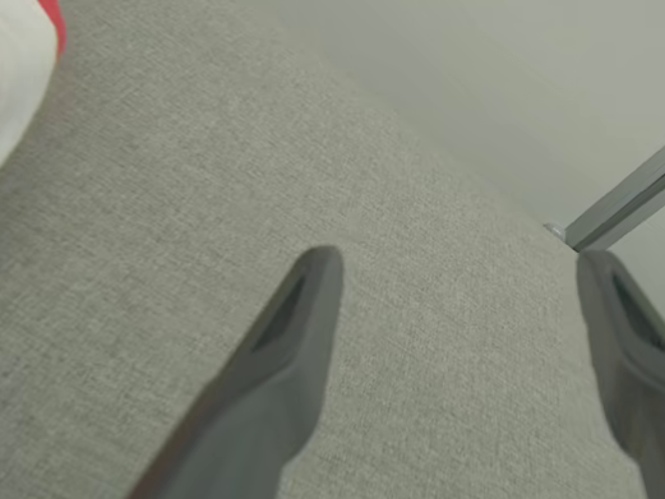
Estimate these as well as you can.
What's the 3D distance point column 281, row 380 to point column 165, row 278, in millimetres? Estimated: 151 millimetres.
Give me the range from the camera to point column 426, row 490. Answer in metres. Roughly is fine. Somewhere near 0.22 metres.
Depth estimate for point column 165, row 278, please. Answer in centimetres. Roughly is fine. Roughly 22 centimetres.
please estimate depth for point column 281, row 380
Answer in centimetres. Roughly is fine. 8 centimetres from the camera.
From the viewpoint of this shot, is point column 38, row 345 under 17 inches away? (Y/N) Y.
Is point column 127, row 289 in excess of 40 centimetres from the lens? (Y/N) N.
